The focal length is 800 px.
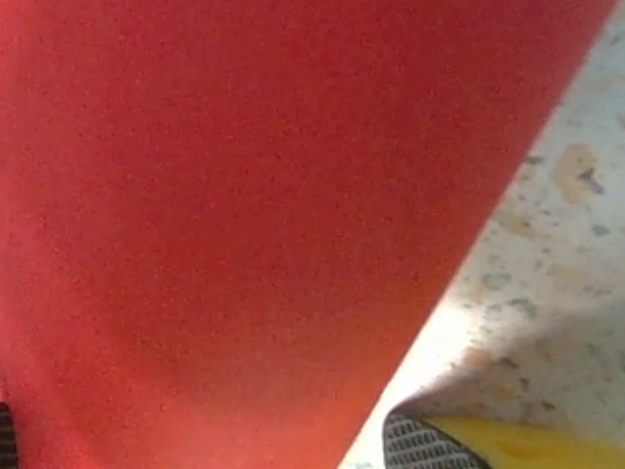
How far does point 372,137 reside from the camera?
6.9cm

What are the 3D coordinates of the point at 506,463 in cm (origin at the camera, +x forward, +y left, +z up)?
(7.7, -1.7, -2.0)

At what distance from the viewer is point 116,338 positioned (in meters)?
0.09

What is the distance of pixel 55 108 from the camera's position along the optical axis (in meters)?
0.07

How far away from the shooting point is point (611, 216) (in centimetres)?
7.3

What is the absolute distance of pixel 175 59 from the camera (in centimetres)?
6.9

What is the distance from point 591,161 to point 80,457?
0.239 ft

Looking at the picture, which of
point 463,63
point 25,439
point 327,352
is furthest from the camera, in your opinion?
point 25,439

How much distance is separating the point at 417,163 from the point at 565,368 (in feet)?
0.09

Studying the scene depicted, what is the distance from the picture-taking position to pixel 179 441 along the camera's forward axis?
3.83 inches

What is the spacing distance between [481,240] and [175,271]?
0.100 feet

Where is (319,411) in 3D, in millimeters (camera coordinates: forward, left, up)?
(93, 0, -20)

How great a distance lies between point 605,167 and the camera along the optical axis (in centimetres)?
7.1

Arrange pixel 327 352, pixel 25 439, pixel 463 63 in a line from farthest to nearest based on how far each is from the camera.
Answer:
pixel 25 439 → pixel 327 352 → pixel 463 63

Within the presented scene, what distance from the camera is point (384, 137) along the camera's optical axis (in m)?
0.07

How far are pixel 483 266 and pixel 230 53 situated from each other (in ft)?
0.10

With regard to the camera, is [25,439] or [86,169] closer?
[86,169]

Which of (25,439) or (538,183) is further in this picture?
(25,439)

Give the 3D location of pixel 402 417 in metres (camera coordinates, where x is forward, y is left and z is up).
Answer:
(0.093, -0.010, -0.020)

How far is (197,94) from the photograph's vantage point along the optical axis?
0.07 metres

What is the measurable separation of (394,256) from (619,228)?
0.064ft
